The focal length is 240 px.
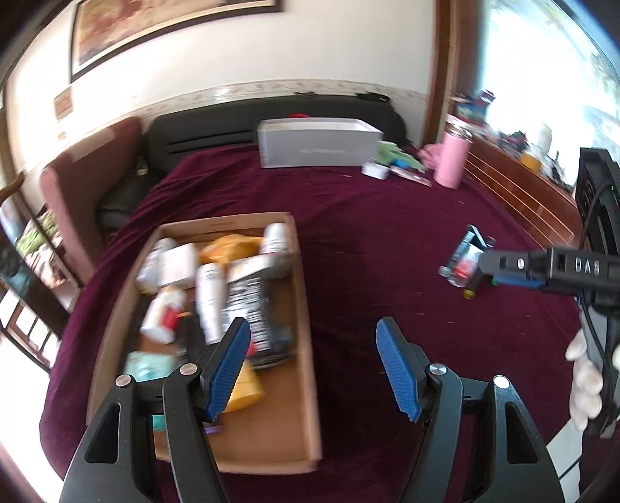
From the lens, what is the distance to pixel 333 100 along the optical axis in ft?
4.310

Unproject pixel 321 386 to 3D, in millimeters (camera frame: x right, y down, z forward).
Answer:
(9, 109, 187)

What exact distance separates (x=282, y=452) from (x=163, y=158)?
165.4 centimetres

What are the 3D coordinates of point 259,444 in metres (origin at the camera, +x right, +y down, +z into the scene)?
(-0.040, 0.144, 0.142)

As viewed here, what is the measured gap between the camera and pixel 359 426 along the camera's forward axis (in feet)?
0.524

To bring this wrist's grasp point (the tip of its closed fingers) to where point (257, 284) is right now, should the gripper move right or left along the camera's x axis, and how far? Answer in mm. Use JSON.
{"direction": "left", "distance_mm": 47}

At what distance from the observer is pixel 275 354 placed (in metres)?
0.182

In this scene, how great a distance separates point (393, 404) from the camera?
172 mm

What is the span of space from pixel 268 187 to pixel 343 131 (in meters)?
0.221

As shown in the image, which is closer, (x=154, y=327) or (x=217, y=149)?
(x=154, y=327)

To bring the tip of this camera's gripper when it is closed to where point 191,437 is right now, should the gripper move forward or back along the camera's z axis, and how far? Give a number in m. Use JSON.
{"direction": "back", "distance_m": 0.088}

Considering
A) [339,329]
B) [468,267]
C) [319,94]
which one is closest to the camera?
[339,329]

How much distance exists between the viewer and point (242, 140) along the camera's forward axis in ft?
4.289

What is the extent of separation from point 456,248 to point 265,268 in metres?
0.303

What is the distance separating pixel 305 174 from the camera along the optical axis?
504mm

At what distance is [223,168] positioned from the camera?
498 mm

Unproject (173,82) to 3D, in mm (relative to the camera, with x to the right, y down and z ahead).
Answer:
(-978, -1270, 1114)

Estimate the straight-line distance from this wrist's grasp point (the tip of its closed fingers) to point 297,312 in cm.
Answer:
8.7

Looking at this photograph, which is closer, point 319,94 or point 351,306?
point 351,306

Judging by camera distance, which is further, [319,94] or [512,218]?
[319,94]

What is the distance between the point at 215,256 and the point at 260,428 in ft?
0.624

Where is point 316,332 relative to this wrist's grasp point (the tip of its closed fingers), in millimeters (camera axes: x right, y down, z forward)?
(5, 36, 99)

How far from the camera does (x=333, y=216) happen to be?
1.257 feet

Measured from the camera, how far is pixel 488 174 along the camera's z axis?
90.1cm

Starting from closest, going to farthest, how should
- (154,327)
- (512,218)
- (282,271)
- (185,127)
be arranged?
(154,327)
(282,271)
(512,218)
(185,127)

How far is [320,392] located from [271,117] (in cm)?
153.0

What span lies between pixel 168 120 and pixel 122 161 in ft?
1.344
